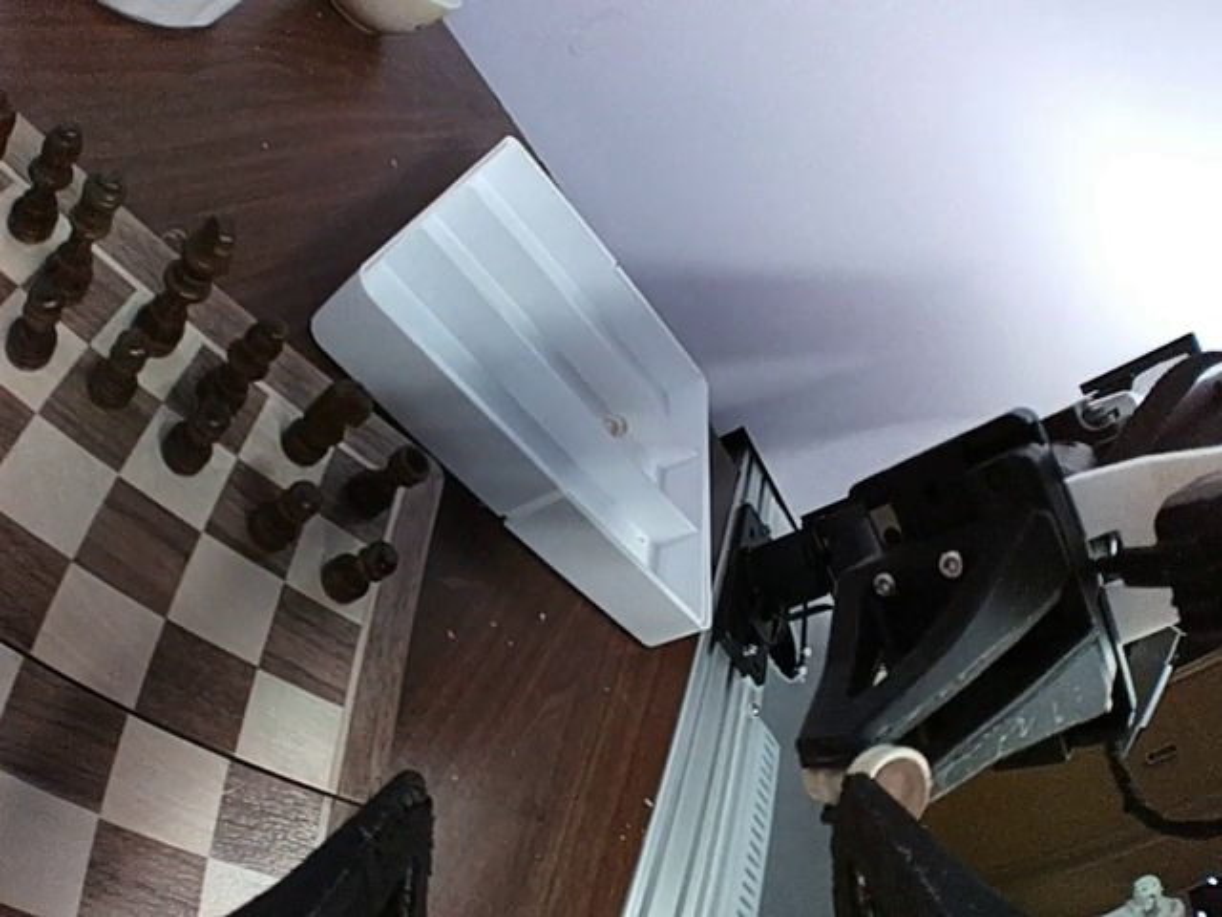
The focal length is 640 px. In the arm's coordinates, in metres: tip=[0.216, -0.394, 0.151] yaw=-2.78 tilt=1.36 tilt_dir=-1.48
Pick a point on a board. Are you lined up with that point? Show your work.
Board: at (205, 648)
Going straight down, the gripper lands at: (305, 850)
Error right in the image ≈ -0.047 m
Error up in the image ≈ 0.041 m
Image right, in the arm's axes = (cos(yaw), sin(yaw)) = (cos(-2.78), sin(-2.78)) = (-0.935, -0.354)
Image up, in the arm's axes = (-sin(yaw), cos(yaw)) = (0.354, -0.935)
Move = error right × image right + error up × image up = -0.047 × (-0.935, -0.354) + 0.041 × (0.354, -0.935) = (0.058, -0.022) m
New position = tip + move = (0.216, -0.394) + (0.058, -0.022) = (0.274, -0.416) m
Length of the move = √(0.058² + (-0.022)²) = 0.062 m
Lined up (within 0.02 m)? 0.062 ≥ 0.02, so no
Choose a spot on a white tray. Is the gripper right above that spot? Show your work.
White tray: at (493, 325)
Going straight down, the gripper lands at: (305, 850)
Error right in the image ≈ 0.008 m
Error up in the image ≈ 0.266 m
Image right, in the arm's axes = (cos(yaw), sin(yaw)) = (cos(-2.78), sin(-2.78)) = (-0.935, -0.354)
Image up, in the arm's axes = (-sin(yaw), cos(yaw)) = (0.354, -0.935)
Move = error right × image right + error up × image up = 0.008 × (-0.935, -0.354) + 0.266 × (0.354, -0.935) = (0.087, -0.252) m
New position = tip + move = (0.216, -0.394) + (0.087, -0.252) = (0.303, -0.646) m
Length of the move = √(0.087² + (-0.252)²) = 0.267 m
Lined up (within 0.02 m)? 0.267 ≥ 0.02, so no
